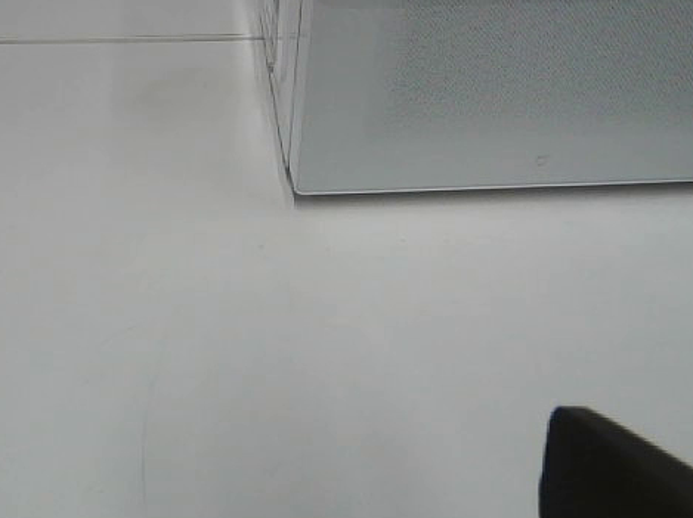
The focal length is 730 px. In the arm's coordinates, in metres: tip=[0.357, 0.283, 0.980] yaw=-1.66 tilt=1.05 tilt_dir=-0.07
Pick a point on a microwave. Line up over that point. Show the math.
Microwave: pixel (427, 68)
Going straight down, the gripper lands: below the image
Gap right in the image ≈ 0.120 m
Gap up in the image ≈ 0.345 m
Image right, in the arm's axes = (cos(yaw), sin(yaw)) = (cos(-1.66), sin(-1.66)) = (-0.089, -0.996)
Image up, in the arm's axes = (-sin(yaw), cos(yaw)) = (0.996, -0.089)
Move = gap right × image right + gap up × image up = 0.120 × (-0.089, -0.996) + 0.345 × (0.996, -0.089) = (0.333, -0.150) m
Goal = tip + move = (0.357, 0.283) + (0.333, -0.150) = (0.690, 0.133) m
Distance to move = √(0.333² + (-0.150)²) = 0.365 m
Already lined up (within 0.02 m)? 0.365 ≥ 0.02, so no
